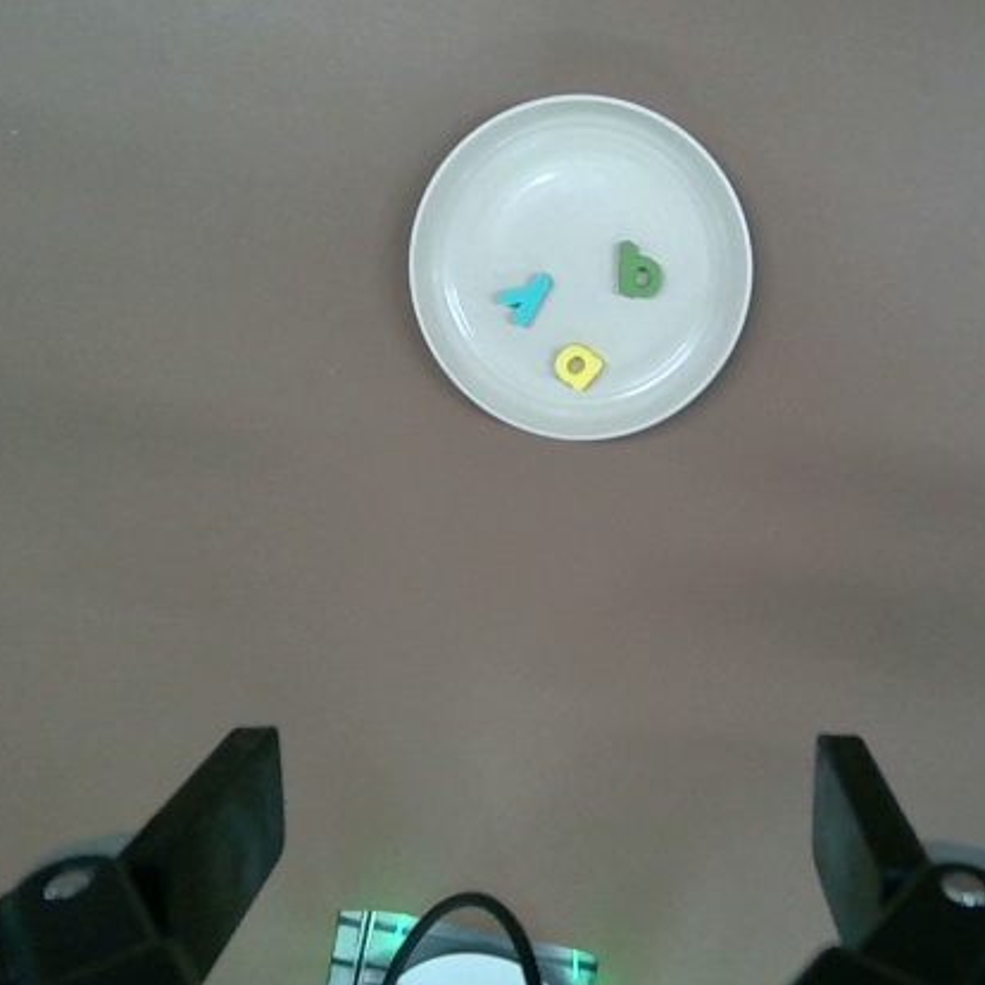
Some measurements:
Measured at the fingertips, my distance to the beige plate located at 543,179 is 42.7 cm.
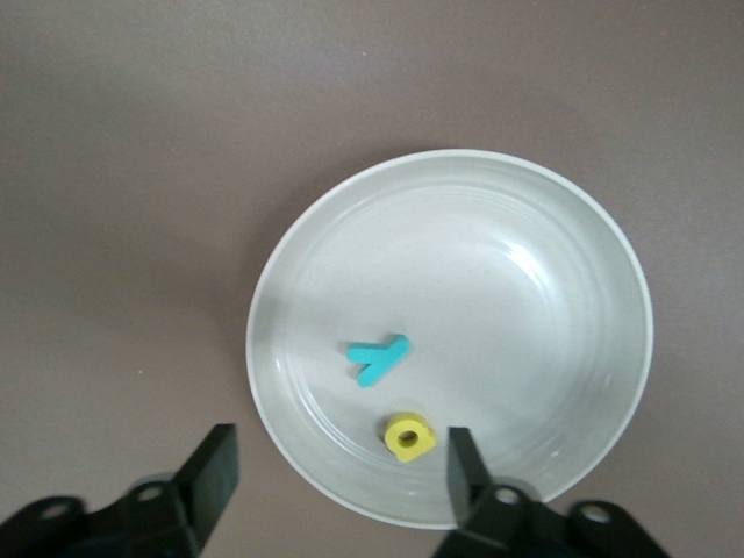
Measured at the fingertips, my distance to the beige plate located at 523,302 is 12.3 cm.
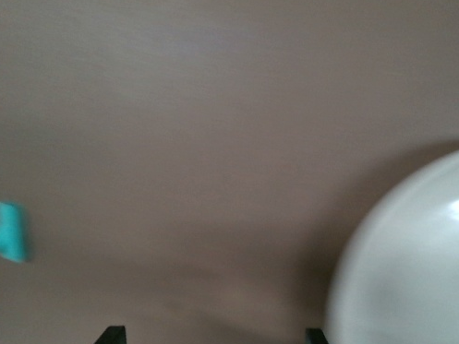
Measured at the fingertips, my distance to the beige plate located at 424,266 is 13.1 cm.
